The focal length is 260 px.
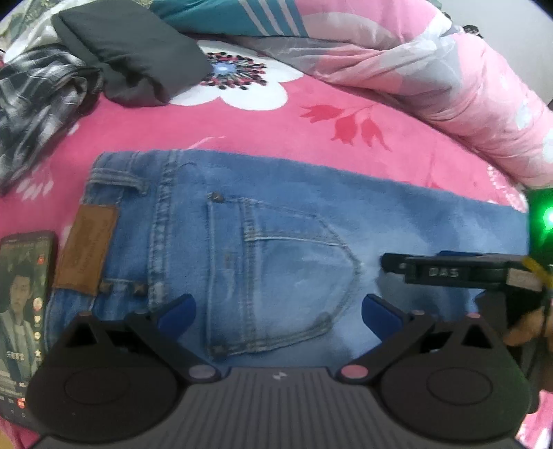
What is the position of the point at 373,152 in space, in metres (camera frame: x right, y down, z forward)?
(0.131, -0.119, 0.332)

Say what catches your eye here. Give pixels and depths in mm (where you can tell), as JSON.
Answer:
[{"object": "pale pink quilt", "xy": [431, 79], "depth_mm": 332}, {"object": "dark grey folded garment", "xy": [130, 58], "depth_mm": 231}, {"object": "bedsheet", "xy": [241, 131], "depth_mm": 279}, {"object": "black-and-white plaid shirt", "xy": [34, 103]}, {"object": "jeans", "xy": [276, 242], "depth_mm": 196}]

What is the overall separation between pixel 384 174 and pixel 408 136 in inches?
5.58

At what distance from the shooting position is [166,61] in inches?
9.83

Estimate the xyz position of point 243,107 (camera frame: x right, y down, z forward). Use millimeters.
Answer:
(-46, -166, 302)

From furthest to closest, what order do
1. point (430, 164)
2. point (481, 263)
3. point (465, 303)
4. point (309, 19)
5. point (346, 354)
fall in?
point (430, 164) → point (309, 19) → point (465, 303) → point (346, 354) → point (481, 263)

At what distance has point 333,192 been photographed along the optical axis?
10.01 inches

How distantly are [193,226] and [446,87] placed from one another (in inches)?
18.56

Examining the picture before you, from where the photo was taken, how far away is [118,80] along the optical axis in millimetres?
247

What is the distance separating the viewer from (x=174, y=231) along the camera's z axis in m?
0.174

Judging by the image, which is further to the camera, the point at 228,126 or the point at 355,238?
the point at 228,126

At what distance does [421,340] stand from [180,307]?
0.105 meters

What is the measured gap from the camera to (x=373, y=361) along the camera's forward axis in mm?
64

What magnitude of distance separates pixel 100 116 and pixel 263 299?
0.283 metres

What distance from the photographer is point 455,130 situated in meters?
0.423

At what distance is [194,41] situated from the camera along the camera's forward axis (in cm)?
30.5

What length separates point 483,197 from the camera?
0.390 meters

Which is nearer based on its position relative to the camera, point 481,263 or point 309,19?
point 481,263
